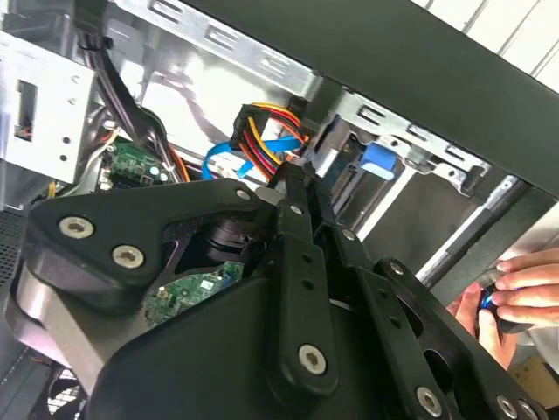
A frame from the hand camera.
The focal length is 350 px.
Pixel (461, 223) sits 18.4 centimetres from the camera.
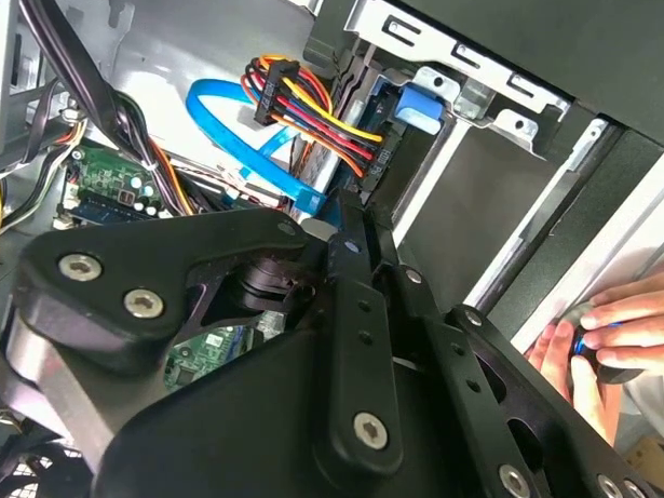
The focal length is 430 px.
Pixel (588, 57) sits 13.6 centimetres from the camera.
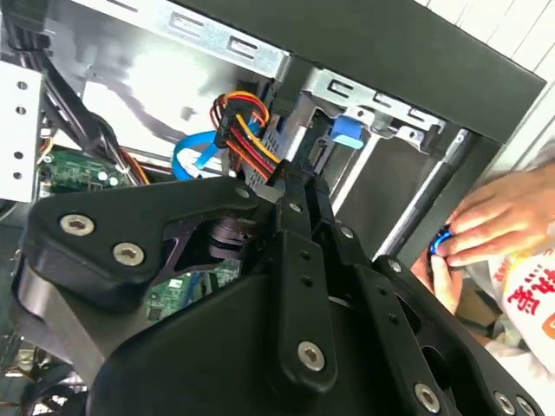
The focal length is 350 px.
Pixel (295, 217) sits 11.7 centimetres from the camera.
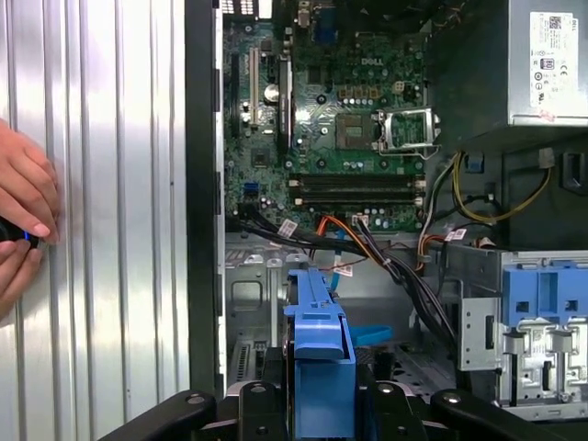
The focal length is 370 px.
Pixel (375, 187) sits 42.7 centimetres from the camera.
